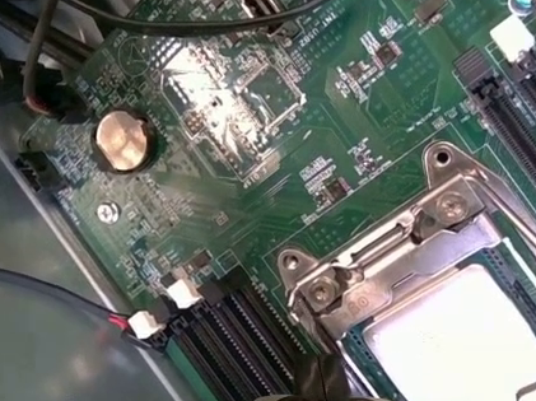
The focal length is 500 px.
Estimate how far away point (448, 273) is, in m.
0.142
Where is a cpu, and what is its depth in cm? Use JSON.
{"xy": [458, 343], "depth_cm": 14.4}
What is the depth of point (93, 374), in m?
0.161
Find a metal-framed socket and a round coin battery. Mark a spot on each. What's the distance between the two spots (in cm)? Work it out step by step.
Metal-framed socket: pixel (381, 264), depth ≈ 14.8 cm
Round coin battery: pixel (122, 140), depth ≈ 16.6 cm
Difference in the image plane ≈ 9.1 cm
Depth difference = 16.6 - 14.8 = 1.8 cm
Distance = √(difference in the image plane² + depth difference²) = √(9.1² + 1.8²) = 9.3 cm
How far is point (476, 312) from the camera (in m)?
0.141
